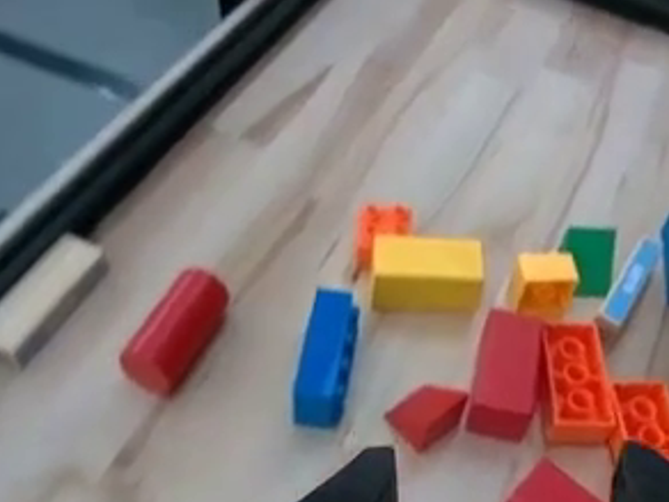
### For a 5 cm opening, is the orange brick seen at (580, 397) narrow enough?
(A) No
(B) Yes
B

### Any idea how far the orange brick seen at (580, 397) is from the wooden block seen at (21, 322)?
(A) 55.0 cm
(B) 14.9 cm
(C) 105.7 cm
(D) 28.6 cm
D

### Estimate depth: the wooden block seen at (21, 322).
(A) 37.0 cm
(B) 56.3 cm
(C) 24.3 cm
A

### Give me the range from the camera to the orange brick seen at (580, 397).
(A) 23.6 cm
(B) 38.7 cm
B

